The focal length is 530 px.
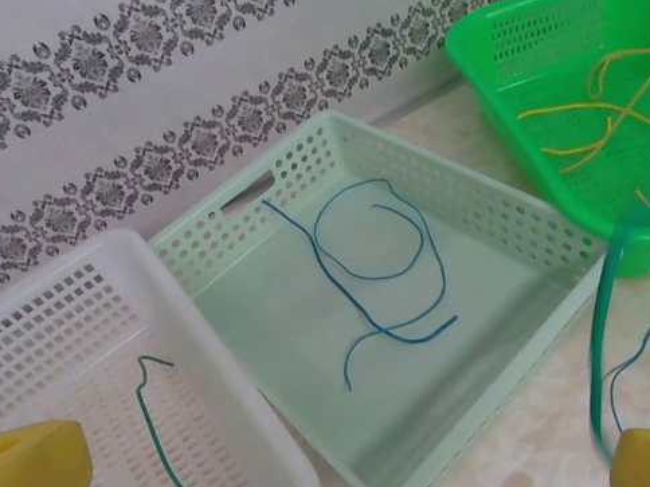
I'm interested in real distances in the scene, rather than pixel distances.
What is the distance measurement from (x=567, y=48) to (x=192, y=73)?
0.434 m

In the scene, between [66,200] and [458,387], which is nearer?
[458,387]

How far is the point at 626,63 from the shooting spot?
1.997 feet

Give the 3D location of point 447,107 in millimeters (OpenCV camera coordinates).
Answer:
(153, -168, 655)

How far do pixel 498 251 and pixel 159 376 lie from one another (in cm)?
33.7

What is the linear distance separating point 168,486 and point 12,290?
0.222 m

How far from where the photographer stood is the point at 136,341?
1.732 ft

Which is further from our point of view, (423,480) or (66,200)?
(66,200)

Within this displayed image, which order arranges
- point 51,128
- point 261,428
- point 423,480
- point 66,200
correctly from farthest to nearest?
point 66,200 → point 51,128 → point 261,428 → point 423,480

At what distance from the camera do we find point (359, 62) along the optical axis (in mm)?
644

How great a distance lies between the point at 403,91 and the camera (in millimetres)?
699

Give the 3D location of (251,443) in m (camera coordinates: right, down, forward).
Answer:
(-0.053, 0.146, 0.382)

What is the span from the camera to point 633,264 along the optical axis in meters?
0.403

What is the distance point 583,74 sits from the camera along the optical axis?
61.8 cm

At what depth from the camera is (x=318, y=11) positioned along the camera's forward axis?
586 mm

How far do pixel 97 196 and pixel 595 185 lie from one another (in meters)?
0.524

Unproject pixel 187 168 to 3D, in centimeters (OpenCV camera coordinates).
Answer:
(-15.9, -8.7, 62.3)

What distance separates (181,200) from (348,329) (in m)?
0.287

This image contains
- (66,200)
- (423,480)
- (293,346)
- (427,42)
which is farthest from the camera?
(427,42)

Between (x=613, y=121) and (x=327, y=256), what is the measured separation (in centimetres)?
33.8

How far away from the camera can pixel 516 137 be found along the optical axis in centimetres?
44.1

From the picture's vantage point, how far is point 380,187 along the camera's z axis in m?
0.580

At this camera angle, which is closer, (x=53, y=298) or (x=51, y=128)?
(x=53, y=298)
